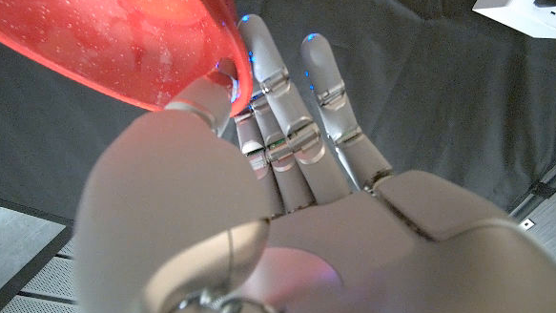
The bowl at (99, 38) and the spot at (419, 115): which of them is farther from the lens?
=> The spot at (419, 115).
